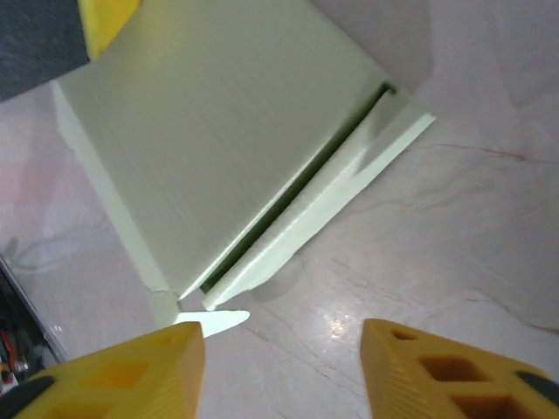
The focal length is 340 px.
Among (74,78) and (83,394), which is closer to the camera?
(83,394)

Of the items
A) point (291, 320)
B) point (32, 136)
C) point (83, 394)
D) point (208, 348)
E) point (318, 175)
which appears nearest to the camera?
point (83, 394)

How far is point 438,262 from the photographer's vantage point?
0.400 ft

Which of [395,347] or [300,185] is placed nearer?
[395,347]

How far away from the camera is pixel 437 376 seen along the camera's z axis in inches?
2.83

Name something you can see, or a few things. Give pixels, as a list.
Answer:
- paper box (210,131)

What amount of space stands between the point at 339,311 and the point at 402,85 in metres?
0.093

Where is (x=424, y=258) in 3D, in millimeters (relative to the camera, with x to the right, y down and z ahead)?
(54, 18, 124)

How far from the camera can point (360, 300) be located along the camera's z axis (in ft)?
0.458

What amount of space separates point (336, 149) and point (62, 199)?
27.4 cm

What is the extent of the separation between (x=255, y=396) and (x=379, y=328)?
122 mm

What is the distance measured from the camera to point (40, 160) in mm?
312

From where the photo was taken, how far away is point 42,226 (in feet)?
1.043

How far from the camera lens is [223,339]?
187 millimetres

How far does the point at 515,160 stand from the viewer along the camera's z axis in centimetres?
10.7

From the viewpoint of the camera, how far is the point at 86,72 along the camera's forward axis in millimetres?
150

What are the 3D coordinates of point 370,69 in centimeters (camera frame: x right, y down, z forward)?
(2.8, -4.1, 10.0)

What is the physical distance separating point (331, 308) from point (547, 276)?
77mm
